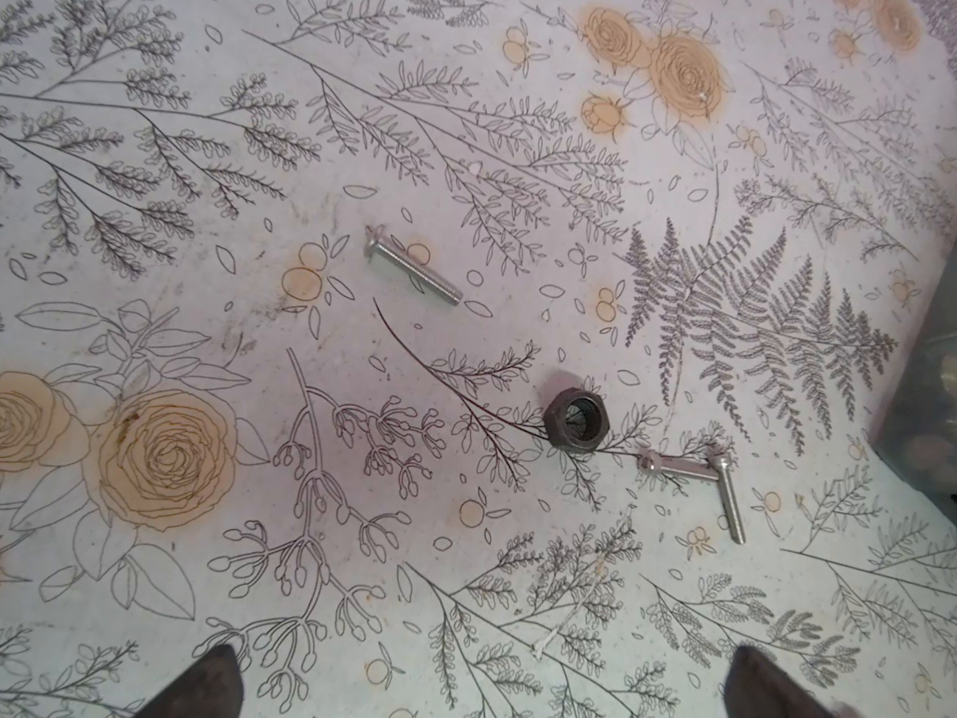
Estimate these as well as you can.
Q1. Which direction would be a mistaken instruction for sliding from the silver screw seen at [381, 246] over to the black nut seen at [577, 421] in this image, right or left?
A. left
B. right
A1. A.

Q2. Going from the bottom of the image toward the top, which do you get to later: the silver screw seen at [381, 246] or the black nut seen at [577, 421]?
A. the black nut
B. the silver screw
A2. B.

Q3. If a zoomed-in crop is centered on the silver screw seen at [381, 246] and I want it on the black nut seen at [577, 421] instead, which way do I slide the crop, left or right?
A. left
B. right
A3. B.

